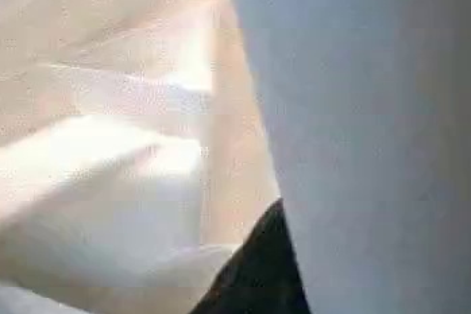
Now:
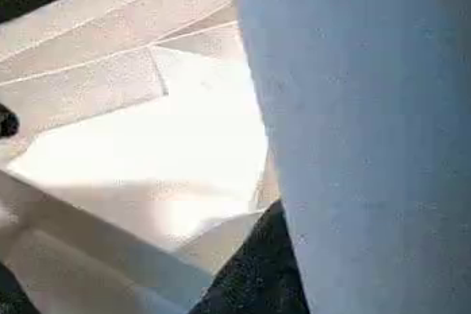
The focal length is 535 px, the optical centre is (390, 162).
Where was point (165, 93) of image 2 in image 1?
[77, 118]
